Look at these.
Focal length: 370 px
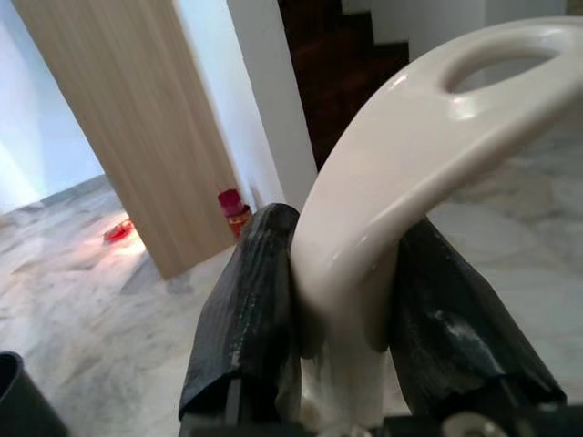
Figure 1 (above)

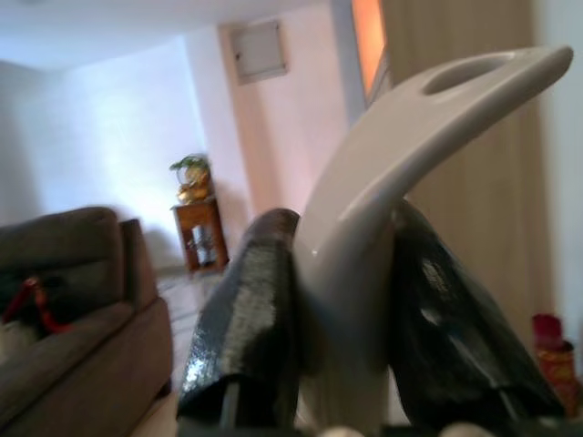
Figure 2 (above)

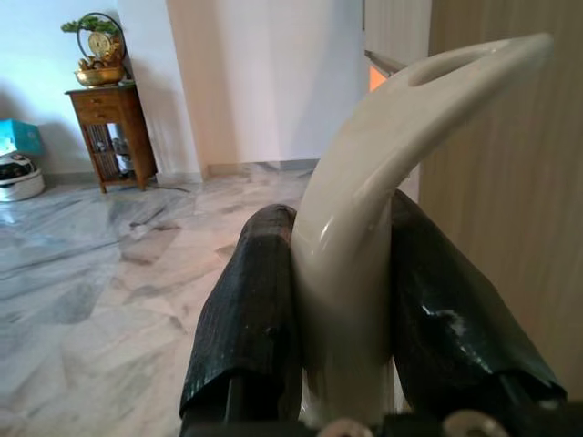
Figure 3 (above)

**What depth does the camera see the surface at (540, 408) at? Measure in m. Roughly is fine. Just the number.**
0.07

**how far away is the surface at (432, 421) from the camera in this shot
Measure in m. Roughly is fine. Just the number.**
0.07

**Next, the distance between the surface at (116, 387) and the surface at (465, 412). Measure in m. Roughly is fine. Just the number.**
1.16

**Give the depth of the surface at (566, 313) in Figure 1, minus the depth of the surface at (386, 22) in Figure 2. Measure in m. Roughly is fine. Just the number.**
-0.15

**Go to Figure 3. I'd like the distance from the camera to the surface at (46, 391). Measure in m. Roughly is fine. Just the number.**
1.02

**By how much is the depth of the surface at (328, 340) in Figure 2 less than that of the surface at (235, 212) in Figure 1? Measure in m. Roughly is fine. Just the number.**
1.30

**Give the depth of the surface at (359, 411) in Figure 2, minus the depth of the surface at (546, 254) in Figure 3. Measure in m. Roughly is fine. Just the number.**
-0.46

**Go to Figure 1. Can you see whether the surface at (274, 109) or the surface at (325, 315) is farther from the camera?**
surface at (274, 109)

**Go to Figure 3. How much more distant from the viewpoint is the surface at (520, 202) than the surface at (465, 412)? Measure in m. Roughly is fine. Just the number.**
0.44

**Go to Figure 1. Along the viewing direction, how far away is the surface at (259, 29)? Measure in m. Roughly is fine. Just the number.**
0.97

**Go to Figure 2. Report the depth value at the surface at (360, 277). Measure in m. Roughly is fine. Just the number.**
0.06

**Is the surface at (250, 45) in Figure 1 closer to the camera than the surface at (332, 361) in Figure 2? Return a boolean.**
false

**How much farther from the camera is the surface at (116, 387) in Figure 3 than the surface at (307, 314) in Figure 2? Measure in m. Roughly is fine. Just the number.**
0.94

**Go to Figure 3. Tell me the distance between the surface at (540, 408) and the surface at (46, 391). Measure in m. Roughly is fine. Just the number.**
1.29

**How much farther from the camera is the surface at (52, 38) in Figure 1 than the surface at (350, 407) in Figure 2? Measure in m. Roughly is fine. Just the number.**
1.02

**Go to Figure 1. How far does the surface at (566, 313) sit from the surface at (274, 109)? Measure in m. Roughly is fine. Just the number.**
0.93

